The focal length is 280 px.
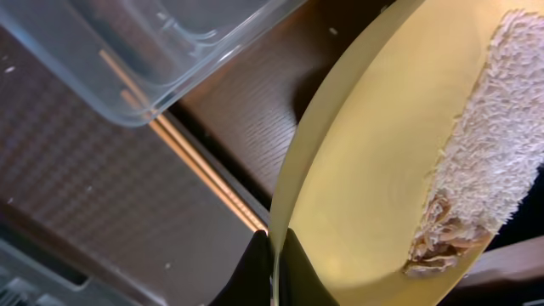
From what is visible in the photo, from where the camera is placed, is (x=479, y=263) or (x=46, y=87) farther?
(x=479, y=263)

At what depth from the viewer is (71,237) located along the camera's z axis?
0.37m

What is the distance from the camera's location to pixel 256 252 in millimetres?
75

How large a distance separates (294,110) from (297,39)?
57 mm

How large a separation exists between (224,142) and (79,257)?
30.6 centimetres

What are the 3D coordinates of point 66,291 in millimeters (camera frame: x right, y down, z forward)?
(-276, 190, 371)

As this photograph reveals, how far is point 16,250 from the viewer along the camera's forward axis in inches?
13.76

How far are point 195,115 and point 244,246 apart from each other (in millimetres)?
175

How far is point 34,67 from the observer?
0.24 meters

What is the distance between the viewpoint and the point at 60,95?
0.25m

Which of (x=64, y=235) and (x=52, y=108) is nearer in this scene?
(x=52, y=108)

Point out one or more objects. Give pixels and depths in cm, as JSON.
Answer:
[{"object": "chopsticks", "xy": [195, 161], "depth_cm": 27.3}]

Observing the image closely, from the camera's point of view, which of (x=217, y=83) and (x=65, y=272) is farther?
(x=65, y=272)

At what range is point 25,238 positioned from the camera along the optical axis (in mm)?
361

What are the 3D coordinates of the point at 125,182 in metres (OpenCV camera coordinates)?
(-0.159, 0.034, 0.303)

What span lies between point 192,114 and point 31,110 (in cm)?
16.4

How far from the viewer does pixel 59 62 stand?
0.24 meters

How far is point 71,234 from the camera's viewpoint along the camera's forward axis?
368mm
